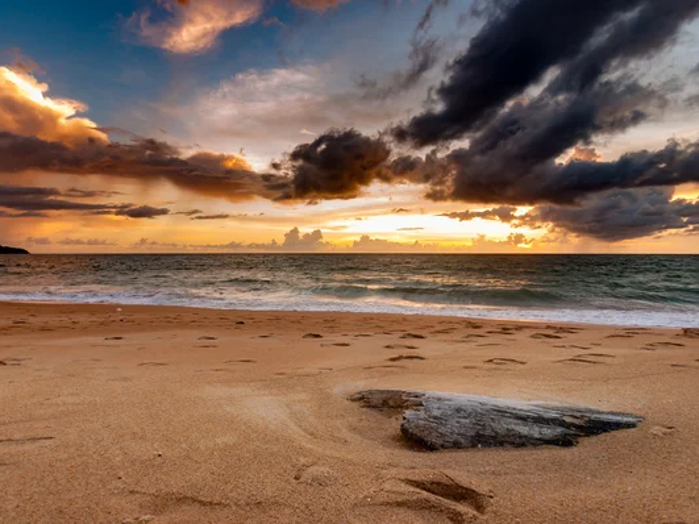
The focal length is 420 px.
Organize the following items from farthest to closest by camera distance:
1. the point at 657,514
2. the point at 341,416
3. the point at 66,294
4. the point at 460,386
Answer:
1. the point at 66,294
2. the point at 460,386
3. the point at 341,416
4. the point at 657,514

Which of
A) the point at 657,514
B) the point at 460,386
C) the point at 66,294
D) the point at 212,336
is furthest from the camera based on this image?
the point at 66,294

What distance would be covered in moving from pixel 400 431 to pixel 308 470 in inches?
30.2

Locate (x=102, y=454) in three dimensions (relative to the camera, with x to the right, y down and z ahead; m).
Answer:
(-1.47, 1.15, 2.47)

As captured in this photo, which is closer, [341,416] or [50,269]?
[341,416]

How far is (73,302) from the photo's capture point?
18794mm

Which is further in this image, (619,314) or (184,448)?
(619,314)

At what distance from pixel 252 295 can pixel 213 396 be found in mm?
20241

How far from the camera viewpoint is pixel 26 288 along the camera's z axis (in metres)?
26.2

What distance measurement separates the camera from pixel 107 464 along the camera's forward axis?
2.36 metres

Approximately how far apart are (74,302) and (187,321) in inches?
412

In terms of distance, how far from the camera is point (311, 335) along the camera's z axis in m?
8.68

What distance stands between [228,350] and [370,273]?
42631 millimetres

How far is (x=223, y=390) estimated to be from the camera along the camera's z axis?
3.95m

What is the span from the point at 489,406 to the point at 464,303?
1761cm

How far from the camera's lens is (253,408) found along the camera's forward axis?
3.39 m

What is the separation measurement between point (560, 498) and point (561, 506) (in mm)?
64

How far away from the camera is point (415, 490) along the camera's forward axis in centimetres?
216

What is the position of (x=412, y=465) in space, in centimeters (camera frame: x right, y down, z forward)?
(36, 115, 241)

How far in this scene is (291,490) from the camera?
7.02ft

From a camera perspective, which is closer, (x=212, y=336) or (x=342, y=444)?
(x=342, y=444)

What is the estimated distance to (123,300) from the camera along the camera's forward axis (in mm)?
20083

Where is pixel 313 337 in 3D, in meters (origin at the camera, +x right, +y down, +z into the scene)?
(-0.71, 1.50, 8.32)
